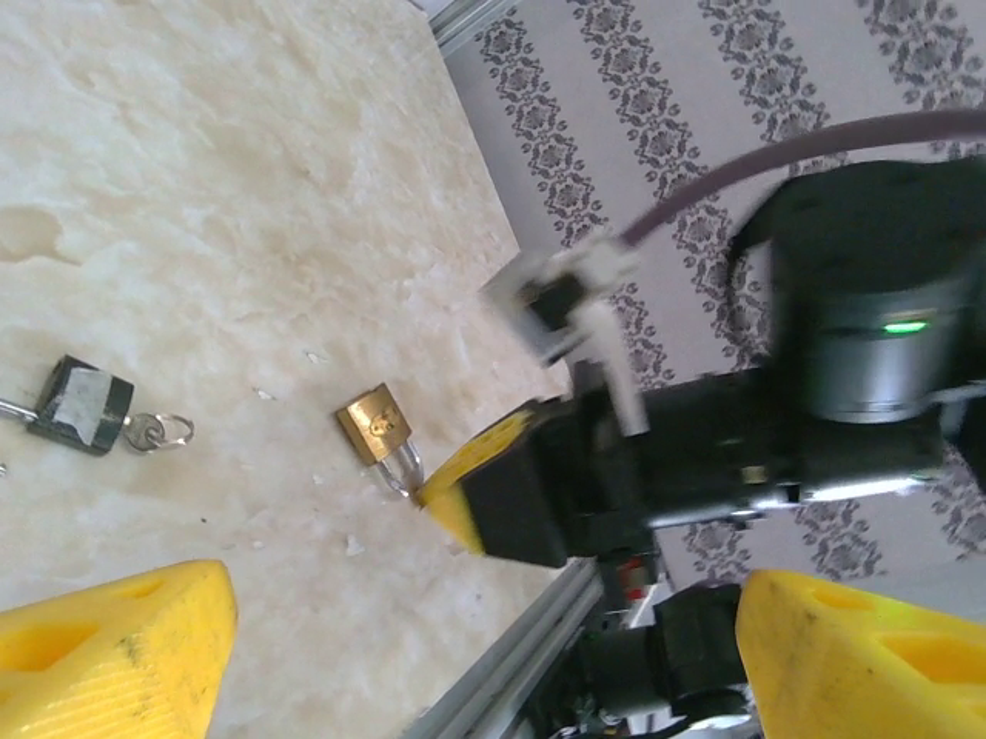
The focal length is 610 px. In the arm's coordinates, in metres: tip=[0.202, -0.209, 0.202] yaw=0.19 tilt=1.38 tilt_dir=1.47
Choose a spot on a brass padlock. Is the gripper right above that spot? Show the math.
Brass padlock: pixel (375, 424)
Going straight down, the gripper lands: left of the picture
Offset right in the picture ≈ 0.124 m
Offset up in the picture ≈ 0.196 m
Picture right, in the arm's axes = (cos(yaw), sin(yaw)) = (cos(0.19), sin(0.19)) = (0.982, 0.189)
Picture up, in the arm's axes = (-sin(yaw), cos(yaw)) = (-0.189, 0.982)
Move = offset right · picture right + offset up · picture up = 0.124 · (0.982, 0.189) + 0.196 · (-0.189, 0.982) = (0.085, 0.216) m
Target = tip + move = (0.202, -0.209) + (0.085, 0.216) = (0.287, 0.007) m
Distance to move = √(0.085² + 0.216²) = 0.232 m
Lined up (within 0.02 m)? 0.232 ≥ 0.02, so no
